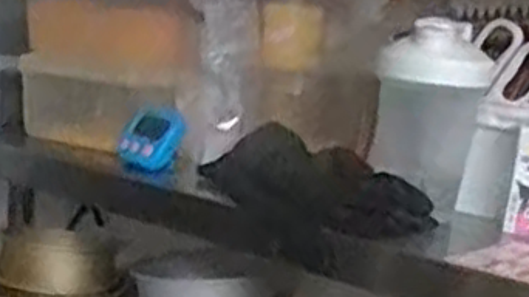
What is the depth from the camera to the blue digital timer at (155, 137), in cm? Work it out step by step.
Opposite edges: (118, 142), (182, 141)
True span parallel to the image plane ≈ 6.1 cm
Apparent span = √((182 − 118)² + (142 − 141)²) = 64 px
Focal length ≈ 950 px
Distance = focal length × true span ÷ apparent span = 950 × 6.1 ÷ 64 = 90.5 cm
